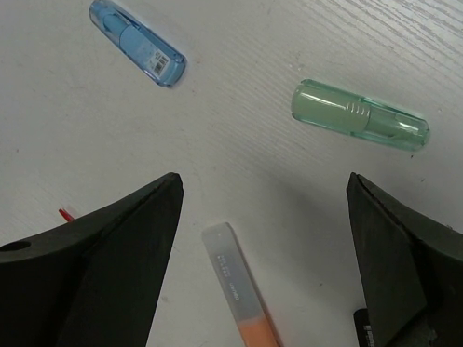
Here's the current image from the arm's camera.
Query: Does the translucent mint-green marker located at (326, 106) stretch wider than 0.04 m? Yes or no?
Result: No.
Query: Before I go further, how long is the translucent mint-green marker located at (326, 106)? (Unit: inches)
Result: 3.3
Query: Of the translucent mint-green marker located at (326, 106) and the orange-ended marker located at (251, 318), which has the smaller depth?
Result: translucent mint-green marker
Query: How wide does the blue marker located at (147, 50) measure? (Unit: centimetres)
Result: 2.5
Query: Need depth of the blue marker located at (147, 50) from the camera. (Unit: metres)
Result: 0.256
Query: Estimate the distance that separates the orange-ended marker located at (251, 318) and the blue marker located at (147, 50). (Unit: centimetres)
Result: 21.0
